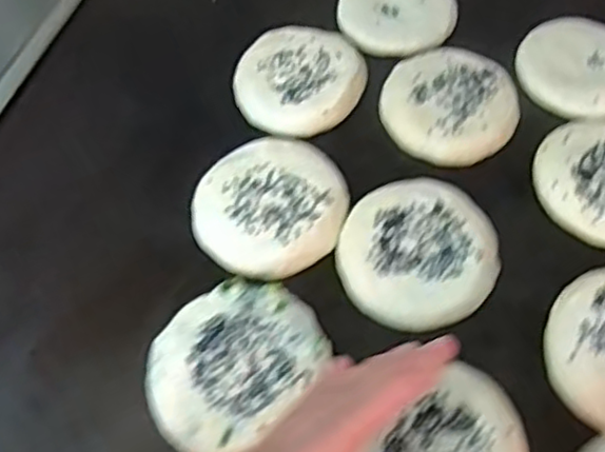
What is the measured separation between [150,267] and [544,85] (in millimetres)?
375

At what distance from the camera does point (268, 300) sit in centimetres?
51.3

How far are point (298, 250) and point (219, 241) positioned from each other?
0.202ft

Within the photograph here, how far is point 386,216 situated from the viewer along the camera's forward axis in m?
0.54

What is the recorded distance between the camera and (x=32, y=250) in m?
0.58

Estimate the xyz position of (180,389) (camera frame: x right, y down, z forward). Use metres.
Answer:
(-0.081, 0.109, 0.484)

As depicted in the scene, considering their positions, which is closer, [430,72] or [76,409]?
[76,409]

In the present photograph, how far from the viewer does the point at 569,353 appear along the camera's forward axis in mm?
476

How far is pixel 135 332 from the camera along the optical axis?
53.0 cm

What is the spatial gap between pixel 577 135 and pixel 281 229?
0.26 meters

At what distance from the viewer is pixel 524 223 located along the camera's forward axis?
551 mm

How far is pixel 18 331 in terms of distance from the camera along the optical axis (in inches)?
21.44

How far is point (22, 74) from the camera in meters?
0.68

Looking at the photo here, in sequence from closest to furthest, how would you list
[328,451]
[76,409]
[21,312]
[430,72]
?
1. [328,451]
2. [76,409]
3. [21,312]
4. [430,72]

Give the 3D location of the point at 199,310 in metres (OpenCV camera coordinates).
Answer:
(-0.073, 0.060, 0.513)

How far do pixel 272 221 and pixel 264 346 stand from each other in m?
0.10

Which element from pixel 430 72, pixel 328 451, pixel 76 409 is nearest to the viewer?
pixel 328 451

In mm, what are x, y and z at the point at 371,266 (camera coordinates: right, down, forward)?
(51, 30, 522)

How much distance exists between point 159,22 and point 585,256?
45.5 centimetres

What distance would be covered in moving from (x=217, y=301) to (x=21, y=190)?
218 mm

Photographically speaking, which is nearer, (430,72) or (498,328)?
(498,328)

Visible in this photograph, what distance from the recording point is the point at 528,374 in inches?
19.23

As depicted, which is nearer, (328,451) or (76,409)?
(328,451)
